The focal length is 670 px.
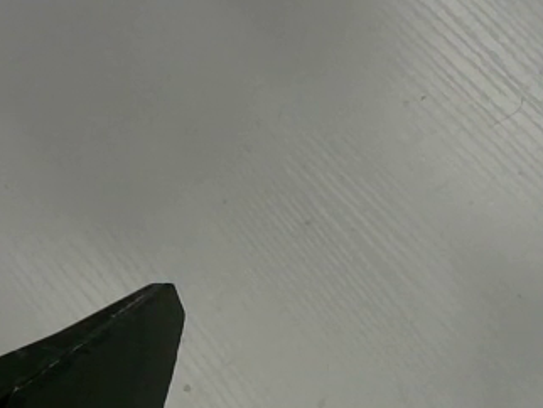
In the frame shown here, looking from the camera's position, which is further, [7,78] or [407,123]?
[7,78]

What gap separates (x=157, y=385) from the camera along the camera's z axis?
0.140 m

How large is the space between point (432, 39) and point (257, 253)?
0.400ft

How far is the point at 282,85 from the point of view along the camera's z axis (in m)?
0.304

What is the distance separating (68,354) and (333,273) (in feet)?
0.611

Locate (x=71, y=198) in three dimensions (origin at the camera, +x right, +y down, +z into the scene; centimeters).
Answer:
(-9.2, -0.3, 32.6)

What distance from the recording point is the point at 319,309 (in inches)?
11.10

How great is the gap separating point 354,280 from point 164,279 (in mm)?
86

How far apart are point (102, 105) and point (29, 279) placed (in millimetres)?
88

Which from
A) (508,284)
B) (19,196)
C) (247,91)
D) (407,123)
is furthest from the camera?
(19,196)

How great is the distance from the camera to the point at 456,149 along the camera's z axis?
0.276 meters

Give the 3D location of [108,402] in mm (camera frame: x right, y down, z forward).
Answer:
(-27, 33, 116)

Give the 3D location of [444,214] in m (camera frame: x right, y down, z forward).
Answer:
(0.073, 0.005, 0.273)

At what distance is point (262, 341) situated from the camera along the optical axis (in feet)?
0.942

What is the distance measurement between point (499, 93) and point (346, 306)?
0.367 feet

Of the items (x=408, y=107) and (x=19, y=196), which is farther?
(x=19, y=196)

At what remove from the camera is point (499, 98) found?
274 mm

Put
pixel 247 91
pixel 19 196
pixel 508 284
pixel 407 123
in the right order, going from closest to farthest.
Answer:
1. pixel 508 284
2. pixel 407 123
3. pixel 247 91
4. pixel 19 196

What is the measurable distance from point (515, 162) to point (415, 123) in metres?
0.046

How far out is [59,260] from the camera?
0.322 m

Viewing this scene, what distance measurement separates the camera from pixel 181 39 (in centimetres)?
32.4

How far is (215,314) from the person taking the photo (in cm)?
29.6

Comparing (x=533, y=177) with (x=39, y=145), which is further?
(x=39, y=145)
